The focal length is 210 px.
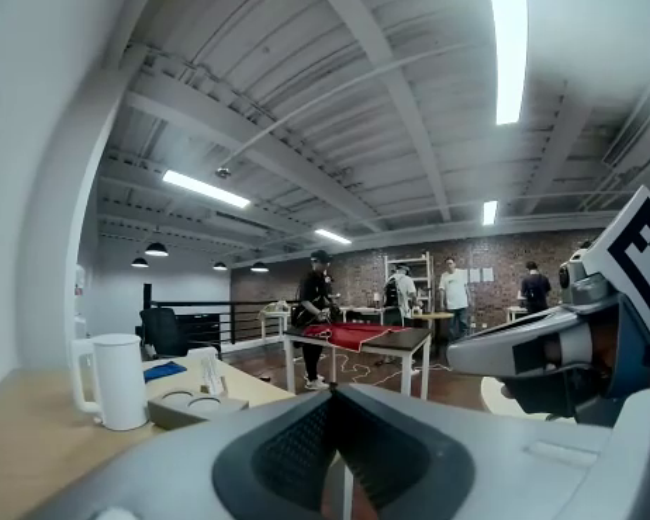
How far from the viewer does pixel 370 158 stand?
2805 millimetres

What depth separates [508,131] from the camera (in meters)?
1.779

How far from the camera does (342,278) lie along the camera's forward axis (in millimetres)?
5834

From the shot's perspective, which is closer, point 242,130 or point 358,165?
point 242,130

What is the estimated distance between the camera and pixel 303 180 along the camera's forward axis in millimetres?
2797

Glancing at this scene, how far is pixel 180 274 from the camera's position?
4.802 metres

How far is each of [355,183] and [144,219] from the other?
14.949 ft

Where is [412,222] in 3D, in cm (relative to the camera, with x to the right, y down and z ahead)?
(217.6, -95.6, 502.0)

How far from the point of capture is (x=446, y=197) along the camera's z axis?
3658 mm

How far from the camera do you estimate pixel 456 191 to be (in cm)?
340.2

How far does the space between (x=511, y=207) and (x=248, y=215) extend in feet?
17.941

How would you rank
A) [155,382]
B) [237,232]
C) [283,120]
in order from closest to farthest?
[155,382] → [283,120] → [237,232]

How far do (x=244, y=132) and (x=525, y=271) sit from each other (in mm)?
5499

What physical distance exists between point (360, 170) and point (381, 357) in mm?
3040

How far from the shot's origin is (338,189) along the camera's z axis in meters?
3.492

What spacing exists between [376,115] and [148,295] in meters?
4.698

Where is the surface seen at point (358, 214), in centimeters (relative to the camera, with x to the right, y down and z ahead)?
(62.9, -88.4, 401.0)

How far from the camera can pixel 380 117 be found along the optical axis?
6.727 ft

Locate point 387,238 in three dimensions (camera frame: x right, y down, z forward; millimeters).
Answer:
(1565, -563, 5183)

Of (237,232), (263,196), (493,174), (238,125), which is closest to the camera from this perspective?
(238,125)

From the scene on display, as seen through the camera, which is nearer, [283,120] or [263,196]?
[283,120]

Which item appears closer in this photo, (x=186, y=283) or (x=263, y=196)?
(x=263, y=196)

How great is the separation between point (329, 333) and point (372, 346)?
40.0 cm
